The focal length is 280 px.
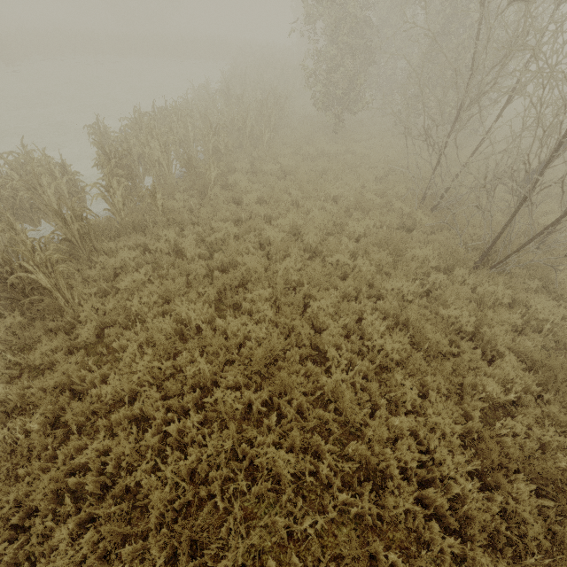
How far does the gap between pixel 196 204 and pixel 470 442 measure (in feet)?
28.8

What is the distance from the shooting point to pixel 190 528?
3.30 m

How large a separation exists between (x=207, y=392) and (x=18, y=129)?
1843 cm

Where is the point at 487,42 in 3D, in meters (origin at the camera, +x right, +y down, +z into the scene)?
(4.36, -5.13, 6.05)

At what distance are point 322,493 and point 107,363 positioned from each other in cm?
418

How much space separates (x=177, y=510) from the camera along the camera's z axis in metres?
3.73

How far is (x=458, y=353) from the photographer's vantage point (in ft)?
17.9

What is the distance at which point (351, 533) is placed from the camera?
10.7 feet

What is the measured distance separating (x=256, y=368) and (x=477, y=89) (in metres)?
14.2

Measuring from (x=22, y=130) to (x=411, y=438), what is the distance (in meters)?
21.0

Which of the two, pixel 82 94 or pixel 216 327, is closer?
pixel 216 327

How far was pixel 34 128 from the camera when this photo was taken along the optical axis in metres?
14.9

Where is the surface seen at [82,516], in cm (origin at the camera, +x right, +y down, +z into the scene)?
(-245, 284, 346)

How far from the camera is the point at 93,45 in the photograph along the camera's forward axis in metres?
28.3

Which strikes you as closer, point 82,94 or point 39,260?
point 39,260

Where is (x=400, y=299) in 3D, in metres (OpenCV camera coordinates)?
(2.56, 0.36, 6.18)

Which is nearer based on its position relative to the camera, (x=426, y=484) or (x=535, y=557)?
(x=535, y=557)

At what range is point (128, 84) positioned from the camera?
22.2 metres

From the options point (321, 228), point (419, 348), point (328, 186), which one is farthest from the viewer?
point (328, 186)

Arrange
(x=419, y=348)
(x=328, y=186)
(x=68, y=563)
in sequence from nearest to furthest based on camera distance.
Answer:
(x=68, y=563)
(x=419, y=348)
(x=328, y=186)

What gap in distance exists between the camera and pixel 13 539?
3.45 metres

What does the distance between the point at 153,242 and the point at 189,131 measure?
574 cm
